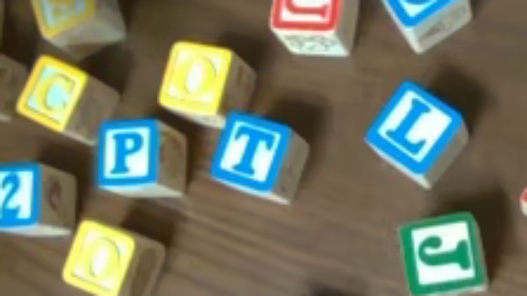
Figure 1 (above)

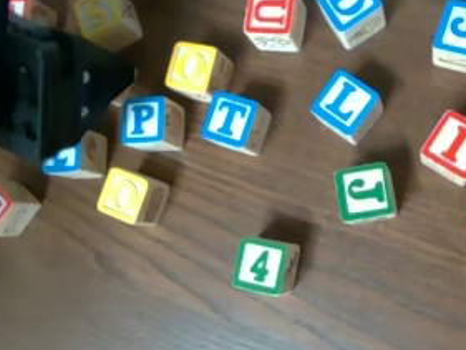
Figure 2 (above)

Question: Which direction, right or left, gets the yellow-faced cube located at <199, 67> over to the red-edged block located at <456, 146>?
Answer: Right.

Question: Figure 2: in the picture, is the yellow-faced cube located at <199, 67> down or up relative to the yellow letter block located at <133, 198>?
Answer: Up.

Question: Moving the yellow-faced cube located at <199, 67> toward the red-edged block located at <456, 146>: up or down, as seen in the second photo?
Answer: Down.

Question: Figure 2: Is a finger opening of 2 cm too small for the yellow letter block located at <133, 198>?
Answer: Yep.

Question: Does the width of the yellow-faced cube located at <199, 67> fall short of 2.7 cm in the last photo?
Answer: Nope.

